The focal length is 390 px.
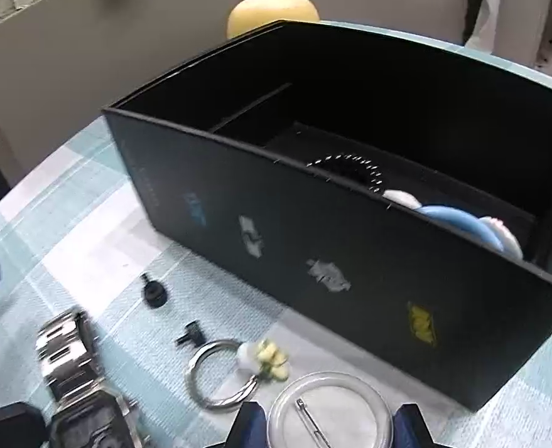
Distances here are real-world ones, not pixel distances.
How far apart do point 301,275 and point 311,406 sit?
0.044 meters

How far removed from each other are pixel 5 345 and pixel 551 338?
0.845 feet

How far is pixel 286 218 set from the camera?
0.112m

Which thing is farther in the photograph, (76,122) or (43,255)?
(76,122)

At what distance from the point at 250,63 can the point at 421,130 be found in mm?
96

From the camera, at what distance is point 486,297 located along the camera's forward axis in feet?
0.253

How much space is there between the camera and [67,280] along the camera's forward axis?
0.595 ft

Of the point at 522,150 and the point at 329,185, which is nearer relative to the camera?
the point at 329,185

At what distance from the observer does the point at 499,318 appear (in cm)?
7.7

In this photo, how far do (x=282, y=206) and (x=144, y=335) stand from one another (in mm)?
86

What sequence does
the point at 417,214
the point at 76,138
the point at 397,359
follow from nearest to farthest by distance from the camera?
the point at 417,214, the point at 397,359, the point at 76,138

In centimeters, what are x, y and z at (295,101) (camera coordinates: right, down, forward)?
(1.0, -7.7, 23.3)

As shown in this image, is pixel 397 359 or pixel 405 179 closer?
pixel 397 359

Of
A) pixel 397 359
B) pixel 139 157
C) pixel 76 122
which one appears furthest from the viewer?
pixel 76 122

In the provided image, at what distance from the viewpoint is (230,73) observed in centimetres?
19.1

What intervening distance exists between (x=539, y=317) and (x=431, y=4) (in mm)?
1286

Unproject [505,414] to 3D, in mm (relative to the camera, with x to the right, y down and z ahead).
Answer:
(80, 64, 106)

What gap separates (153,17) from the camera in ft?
1.220

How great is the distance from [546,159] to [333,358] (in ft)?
0.436

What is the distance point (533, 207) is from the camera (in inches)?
6.47

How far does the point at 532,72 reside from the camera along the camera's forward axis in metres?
0.322

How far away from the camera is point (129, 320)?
0.157 m

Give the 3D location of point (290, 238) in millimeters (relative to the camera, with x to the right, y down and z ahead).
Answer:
(4, 4, 117)
